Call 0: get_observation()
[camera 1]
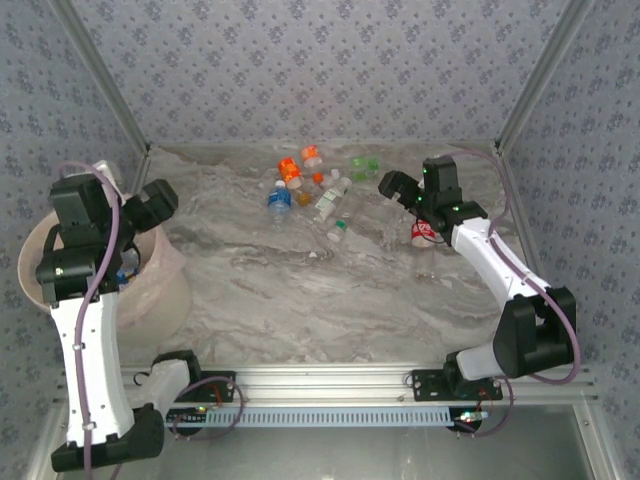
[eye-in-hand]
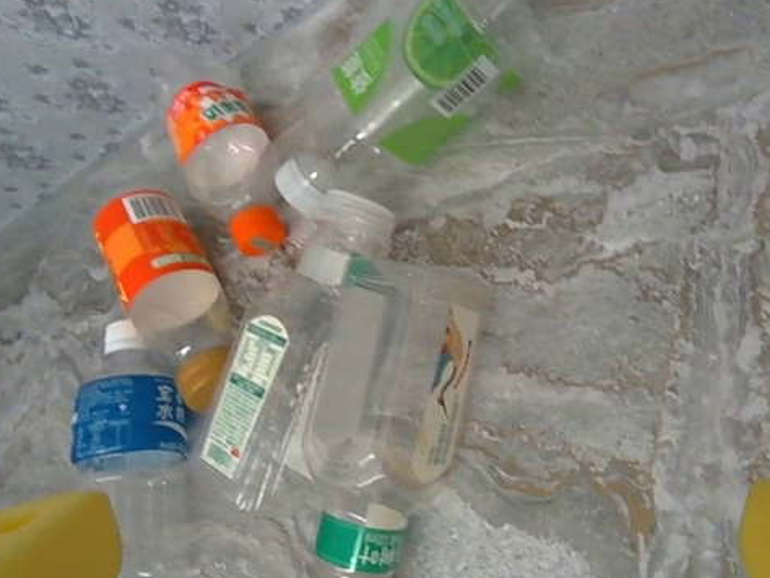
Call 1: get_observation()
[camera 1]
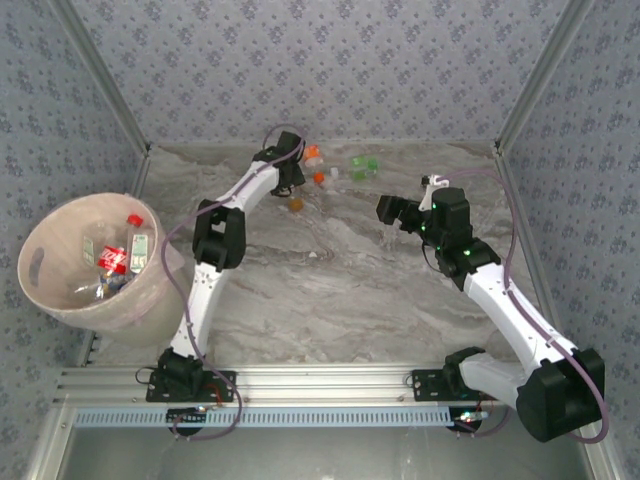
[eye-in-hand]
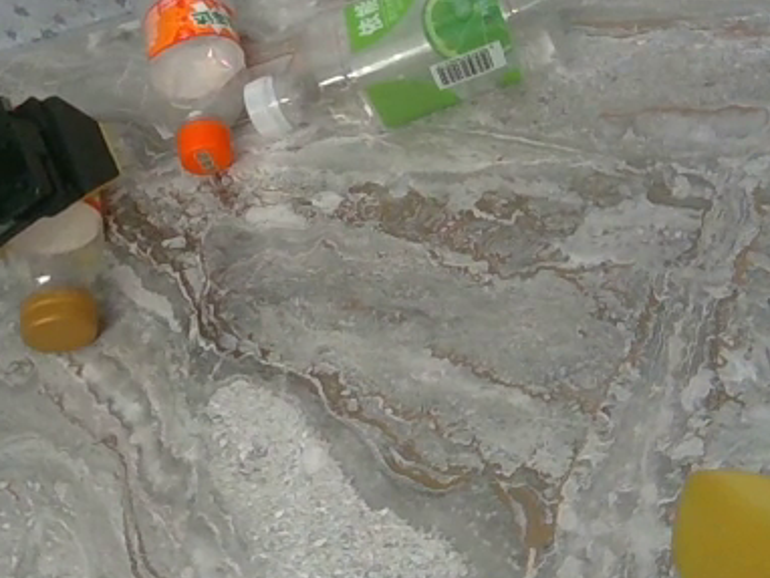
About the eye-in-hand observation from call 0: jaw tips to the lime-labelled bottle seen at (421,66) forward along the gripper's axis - 24.3 centimetres
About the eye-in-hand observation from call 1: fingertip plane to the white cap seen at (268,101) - 32.8 centimetres
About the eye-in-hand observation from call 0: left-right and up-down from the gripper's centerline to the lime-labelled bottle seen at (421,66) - 0.1 centimetres to the left, 3.5 centimetres up
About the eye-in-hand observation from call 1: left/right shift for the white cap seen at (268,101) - 0.6 centimetres to the left
